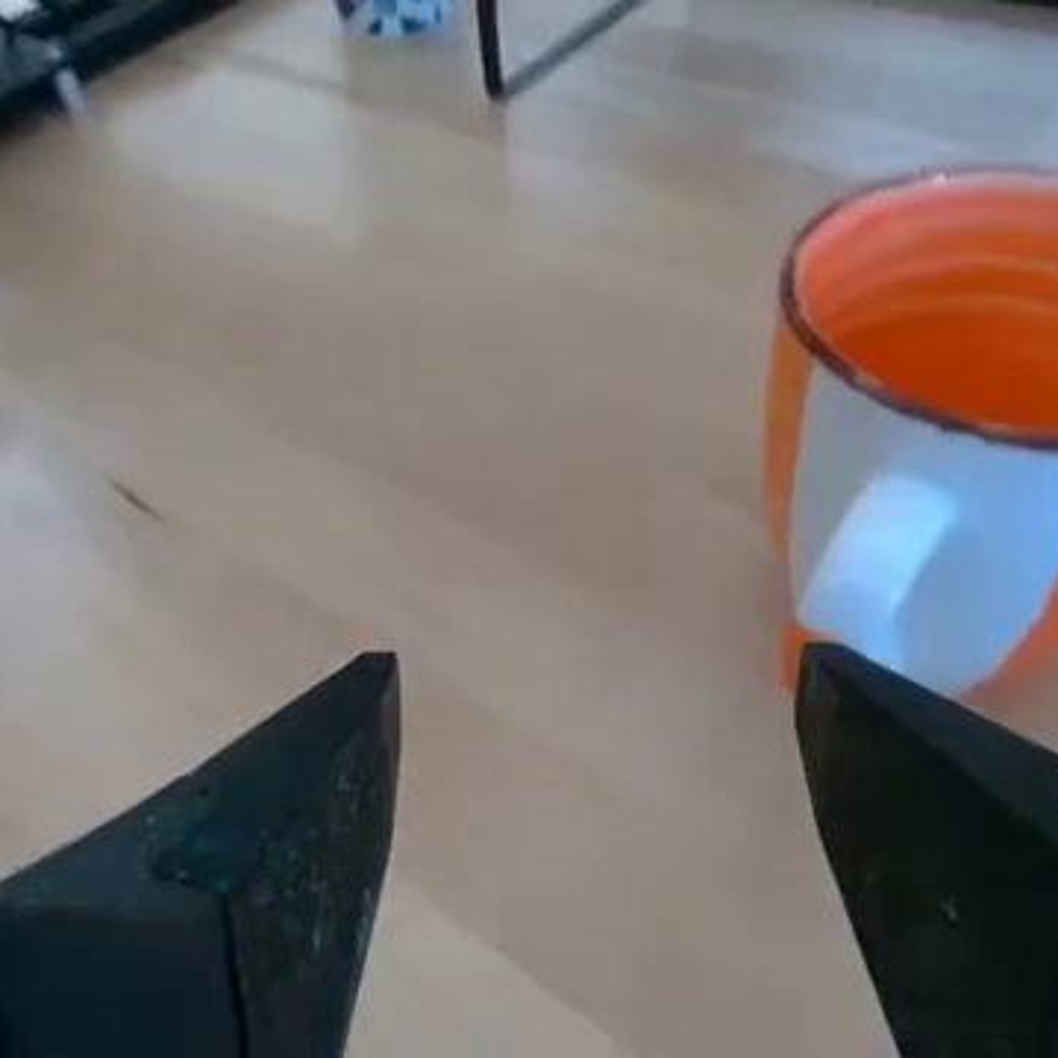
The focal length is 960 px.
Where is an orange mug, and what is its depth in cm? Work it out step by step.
Position in the image: (1038, 336)
Endpoints: (1003, 676), (1049, 173)
Apparent size = √((1049 - 1003)² + (676 - 173)²) = 505 px
Physical size ≈ 10.6 cm
Depth = focal length · physical size / apparent size = 960 · 10.6 / 505 = 20.2 cm
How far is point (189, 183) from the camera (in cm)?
45.1
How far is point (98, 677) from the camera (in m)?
0.269
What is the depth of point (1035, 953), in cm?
6.6
